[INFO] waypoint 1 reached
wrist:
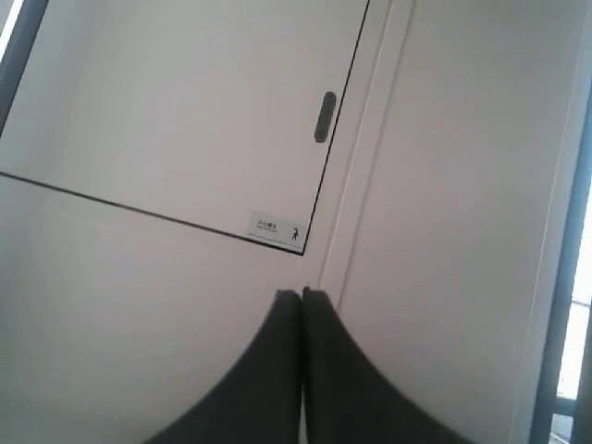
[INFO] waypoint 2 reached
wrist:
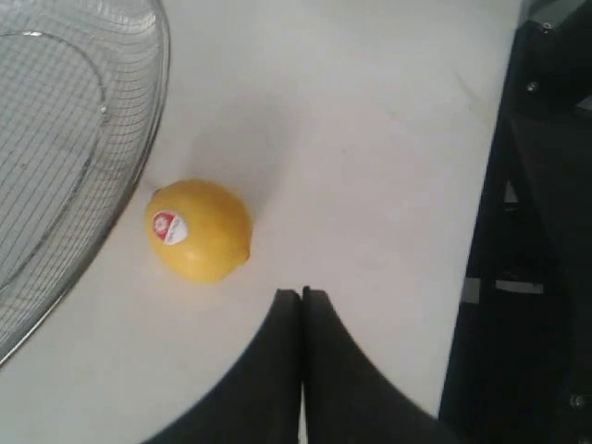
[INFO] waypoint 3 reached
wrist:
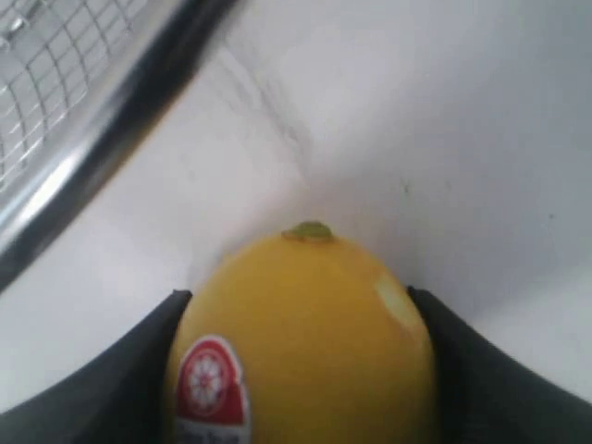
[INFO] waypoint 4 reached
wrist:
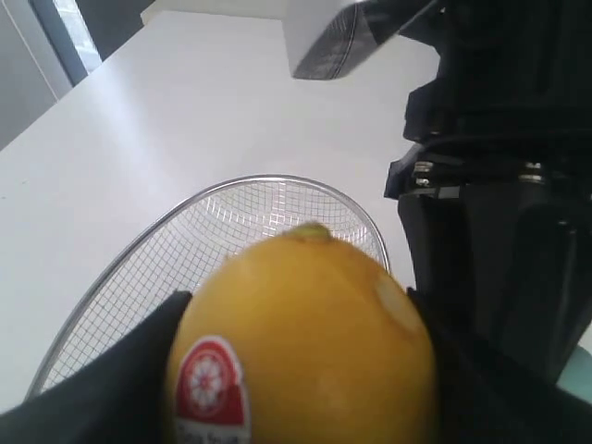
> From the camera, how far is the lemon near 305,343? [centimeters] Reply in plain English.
The distance from the camera to the lemon near 305,343 is 8 cm.
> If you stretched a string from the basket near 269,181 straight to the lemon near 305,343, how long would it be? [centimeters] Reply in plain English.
In the real scene, the basket near 269,181 and the lemon near 305,343 are separated by 31 cm, point to point.
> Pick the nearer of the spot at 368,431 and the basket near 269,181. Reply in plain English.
For the spot at 368,431 versus the basket near 269,181, closer to the camera is the spot at 368,431.
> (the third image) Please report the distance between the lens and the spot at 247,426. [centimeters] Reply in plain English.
The spot at 247,426 appears at a camera distance of 7 cm.
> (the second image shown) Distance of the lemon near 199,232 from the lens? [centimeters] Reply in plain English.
The distance between the camera and the lemon near 199,232 comes out to 24 cm.
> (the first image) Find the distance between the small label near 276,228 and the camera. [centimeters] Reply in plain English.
The small label near 276,228 lies at roughly 105 cm from the camera.
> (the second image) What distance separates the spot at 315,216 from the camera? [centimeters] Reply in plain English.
The distance from the camera to the spot at 315,216 is 33 cm.
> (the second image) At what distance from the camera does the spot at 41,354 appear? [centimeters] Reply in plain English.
The spot at 41,354 sits 26 cm from the camera.
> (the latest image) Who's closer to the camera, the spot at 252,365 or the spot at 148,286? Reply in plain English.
From the camera's viewpoint, the closer of the spot at 252,365 and the spot at 148,286 is the spot at 252,365.
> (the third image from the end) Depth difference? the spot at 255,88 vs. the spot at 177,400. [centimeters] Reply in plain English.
The distance from the camera to the spot at 255,88 exceeds that to the spot at 177,400 by 9 cm.
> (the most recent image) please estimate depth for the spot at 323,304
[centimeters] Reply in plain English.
The spot at 323,304 sits 8 cm from the camera.
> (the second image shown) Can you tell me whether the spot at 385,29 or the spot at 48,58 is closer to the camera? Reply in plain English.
In the comparison between the spot at 385,29 and the spot at 48,58, the closer to the camera is the spot at 48,58.
